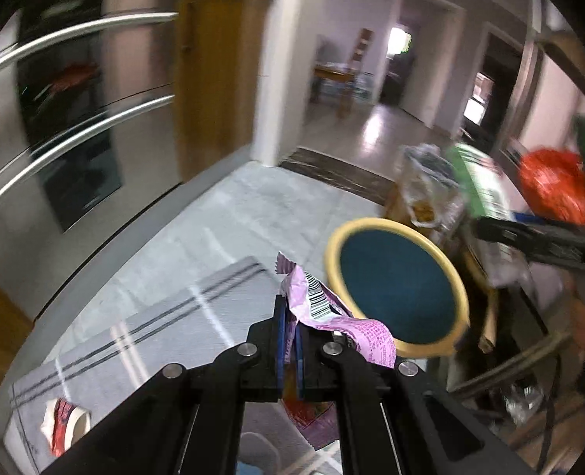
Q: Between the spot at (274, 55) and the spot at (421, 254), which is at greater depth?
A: spot at (274, 55)
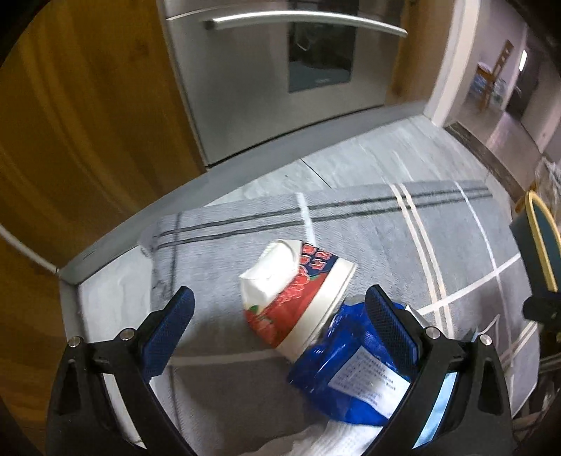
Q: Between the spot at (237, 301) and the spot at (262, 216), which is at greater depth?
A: spot at (262, 216)
